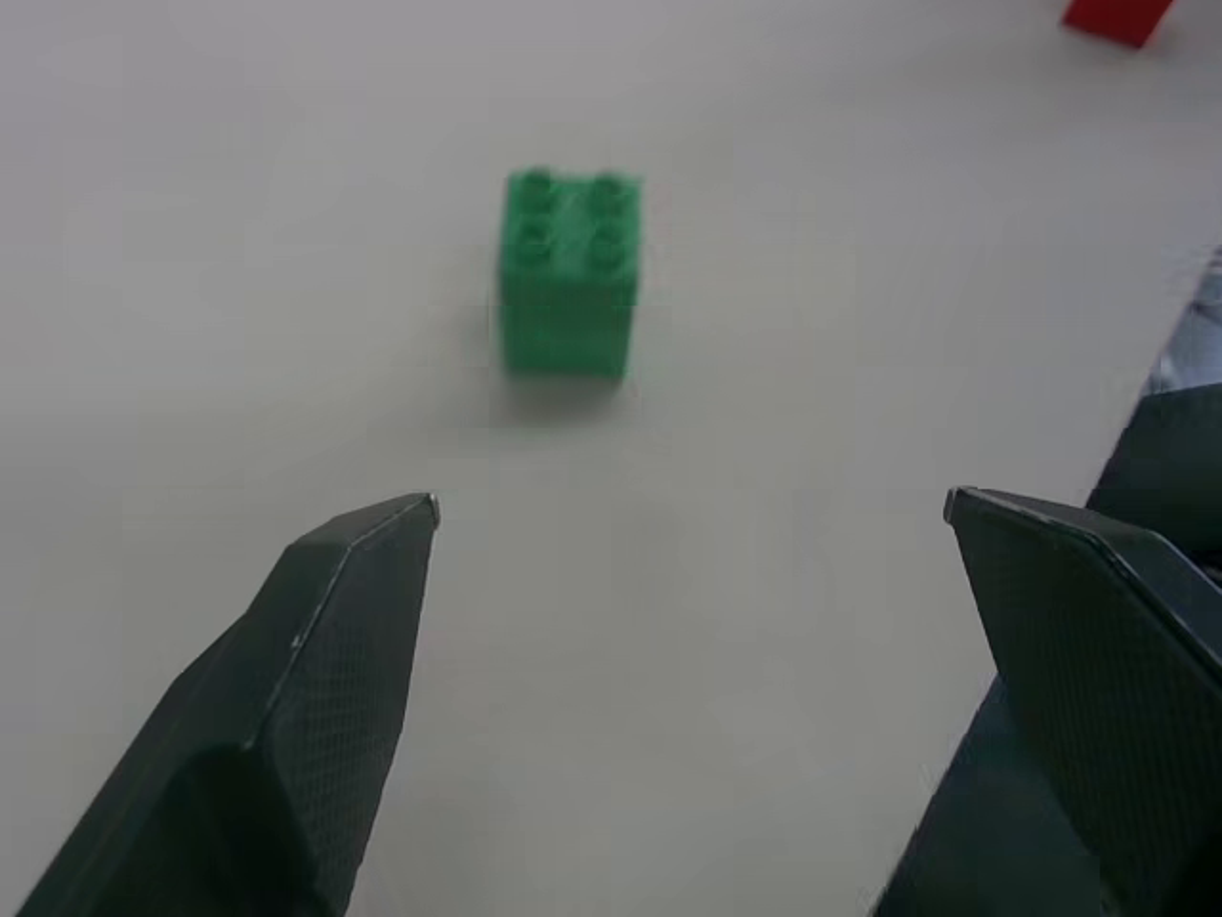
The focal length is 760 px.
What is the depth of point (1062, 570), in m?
0.07
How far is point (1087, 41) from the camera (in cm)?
29.1
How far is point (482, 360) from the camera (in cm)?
18.9
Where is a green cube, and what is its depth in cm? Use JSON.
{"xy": [569, 230], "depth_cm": 17.0}
